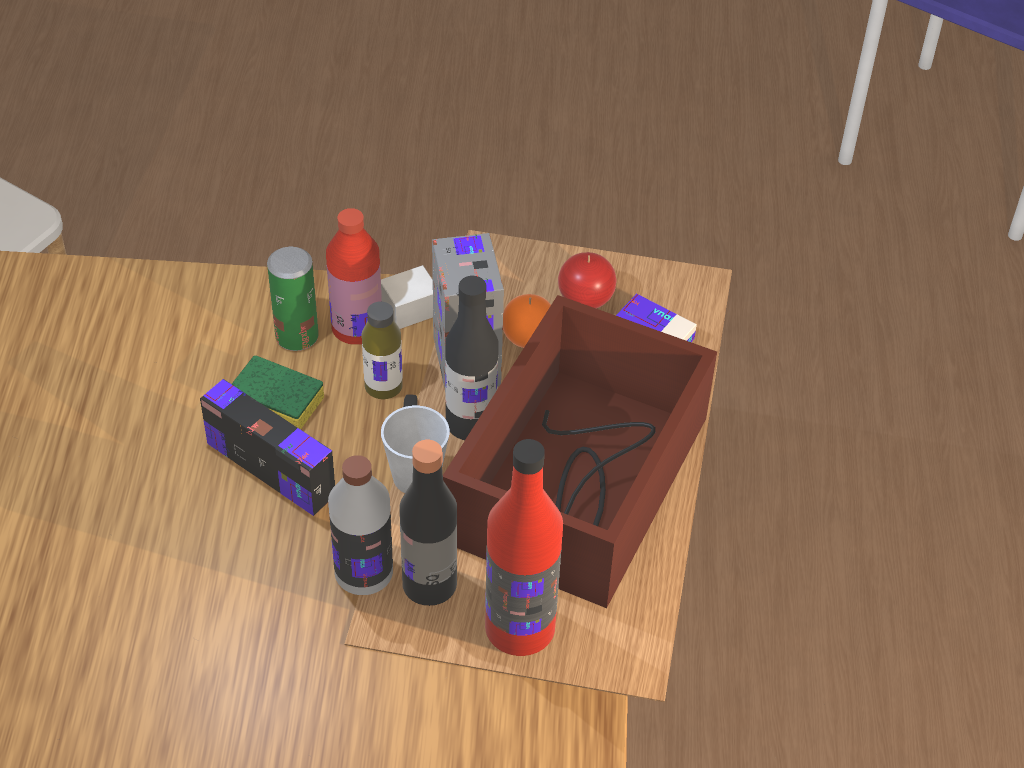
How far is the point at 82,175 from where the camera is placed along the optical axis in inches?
141.51

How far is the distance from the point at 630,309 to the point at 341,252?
14.51 inches

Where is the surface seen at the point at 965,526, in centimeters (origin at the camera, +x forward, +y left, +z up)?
(306.9, -78.2, -24.6)

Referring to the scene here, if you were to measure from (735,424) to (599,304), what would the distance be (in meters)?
1.06

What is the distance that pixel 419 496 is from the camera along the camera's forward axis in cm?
181.2

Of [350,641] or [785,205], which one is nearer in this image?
[350,641]

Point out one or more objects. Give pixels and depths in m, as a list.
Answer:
- block (409, 296): 2.182 m
- sponge (281, 389): 2.097 m

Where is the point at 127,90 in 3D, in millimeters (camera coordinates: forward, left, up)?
(3770, 815, 622)

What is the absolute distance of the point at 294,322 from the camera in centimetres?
213.3

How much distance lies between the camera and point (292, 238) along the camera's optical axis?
11.452 ft

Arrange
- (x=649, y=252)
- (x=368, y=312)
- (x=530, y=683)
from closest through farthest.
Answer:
1. (x=530, y=683)
2. (x=368, y=312)
3. (x=649, y=252)

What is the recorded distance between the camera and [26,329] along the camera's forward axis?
2189 millimetres

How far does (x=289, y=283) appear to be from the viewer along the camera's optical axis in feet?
6.83

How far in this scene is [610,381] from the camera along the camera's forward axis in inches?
83.73

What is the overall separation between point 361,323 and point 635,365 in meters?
0.34

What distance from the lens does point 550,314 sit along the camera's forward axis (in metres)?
2.06

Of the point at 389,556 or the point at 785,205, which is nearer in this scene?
the point at 389,556

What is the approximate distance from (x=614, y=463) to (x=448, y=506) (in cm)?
30.1
